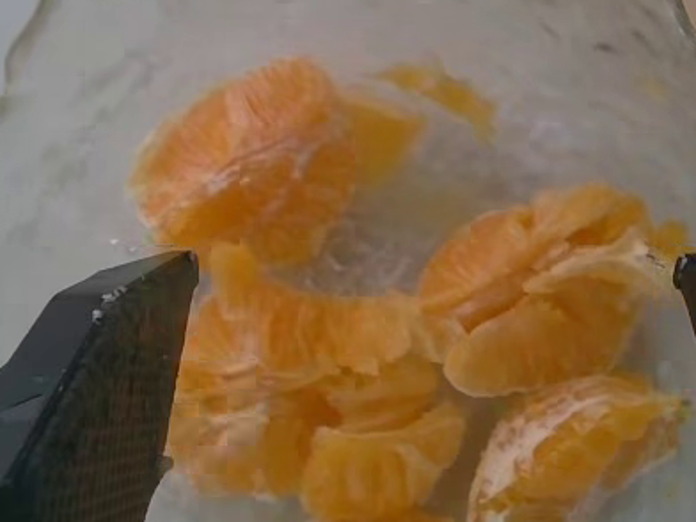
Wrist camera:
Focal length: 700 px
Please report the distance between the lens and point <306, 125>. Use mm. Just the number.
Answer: 163
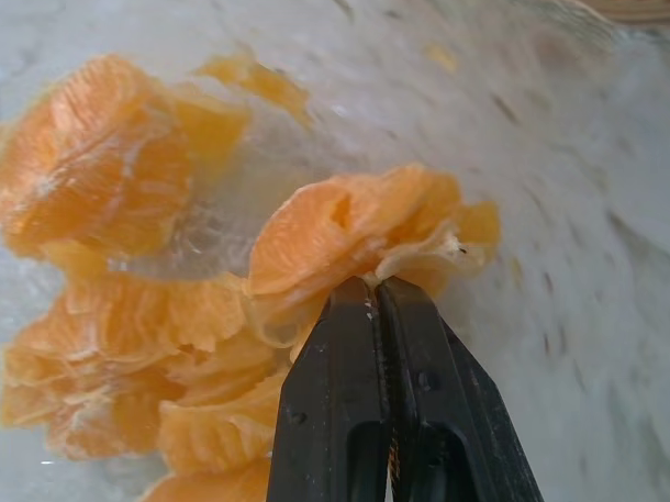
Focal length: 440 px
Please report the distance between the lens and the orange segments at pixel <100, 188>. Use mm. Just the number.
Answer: 110
